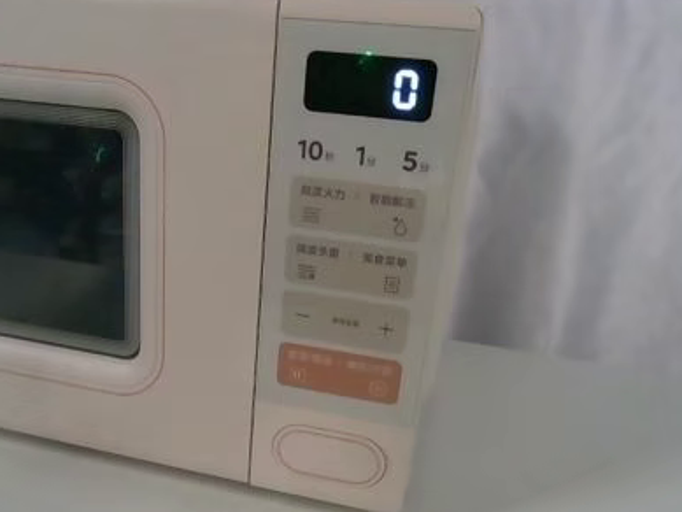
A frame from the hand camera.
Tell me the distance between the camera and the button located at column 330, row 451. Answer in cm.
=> ~33.8 centimetres.
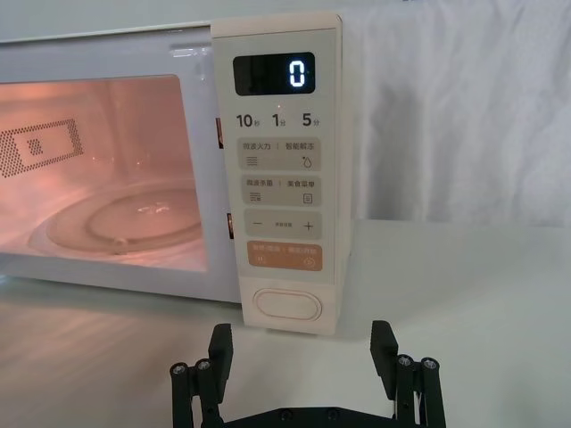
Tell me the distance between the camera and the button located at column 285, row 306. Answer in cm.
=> ~29.0 centimetres.
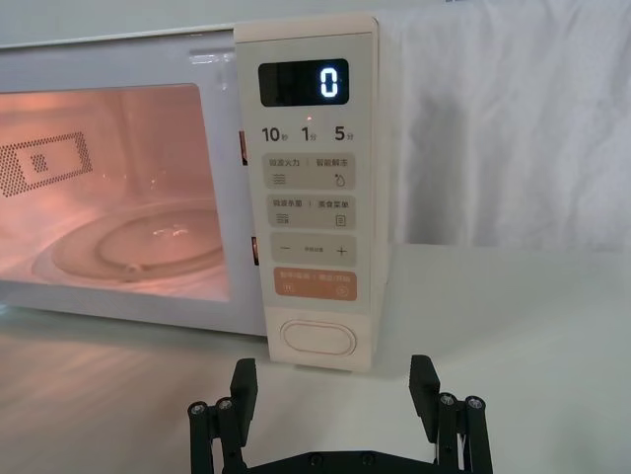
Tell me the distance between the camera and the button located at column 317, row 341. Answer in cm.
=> ~29.1 centimetres.
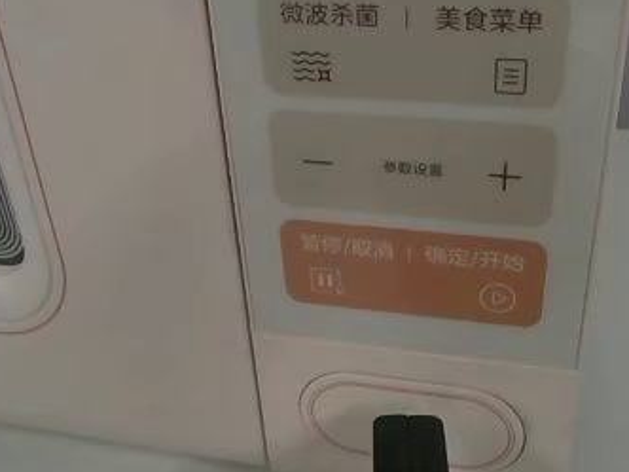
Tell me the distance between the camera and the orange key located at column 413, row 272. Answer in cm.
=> ~16.6 centimetres.
